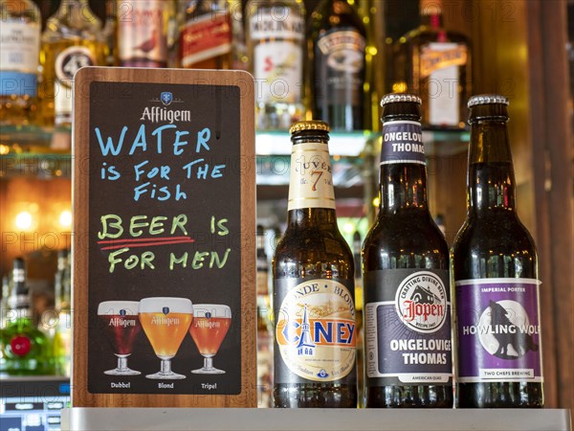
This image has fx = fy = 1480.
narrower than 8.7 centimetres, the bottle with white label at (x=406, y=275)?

yes

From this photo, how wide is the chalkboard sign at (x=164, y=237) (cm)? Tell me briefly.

Somewhere near 13.1 centimetres.

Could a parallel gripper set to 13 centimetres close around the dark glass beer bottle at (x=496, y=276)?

yes

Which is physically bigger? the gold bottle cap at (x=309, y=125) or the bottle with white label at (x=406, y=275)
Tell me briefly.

Larger one: the bottle with white label.

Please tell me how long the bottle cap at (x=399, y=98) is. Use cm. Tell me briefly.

close to 3.0 centimetres

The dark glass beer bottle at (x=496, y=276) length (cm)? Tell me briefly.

I'd say 23.0 centimetres.

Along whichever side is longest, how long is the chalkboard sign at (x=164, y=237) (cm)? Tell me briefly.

I make the chalkboard sign at (x=164, y=237) about 24.7 centimetres.

